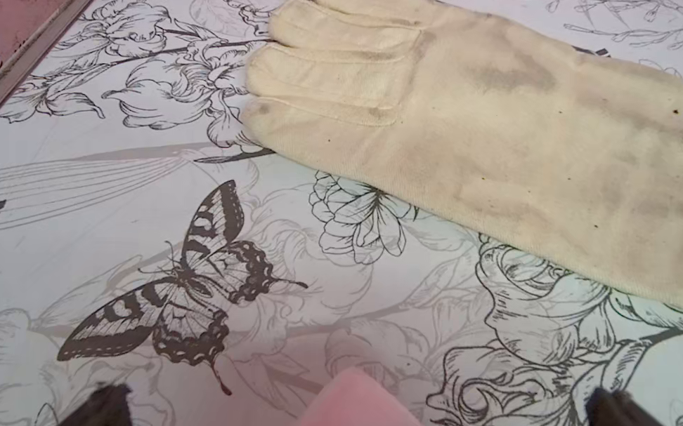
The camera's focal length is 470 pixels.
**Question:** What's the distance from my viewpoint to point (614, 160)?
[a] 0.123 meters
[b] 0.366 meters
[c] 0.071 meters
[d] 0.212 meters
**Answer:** d

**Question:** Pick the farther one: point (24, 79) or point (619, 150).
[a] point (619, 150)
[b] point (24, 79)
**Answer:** b

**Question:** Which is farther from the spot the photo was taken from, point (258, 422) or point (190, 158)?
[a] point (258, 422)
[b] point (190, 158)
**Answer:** b

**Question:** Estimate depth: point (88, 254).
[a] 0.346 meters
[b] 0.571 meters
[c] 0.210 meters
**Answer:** c

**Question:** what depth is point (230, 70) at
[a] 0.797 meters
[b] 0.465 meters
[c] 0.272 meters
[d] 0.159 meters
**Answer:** c

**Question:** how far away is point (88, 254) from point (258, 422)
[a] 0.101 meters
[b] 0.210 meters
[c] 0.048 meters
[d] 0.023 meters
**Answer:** a

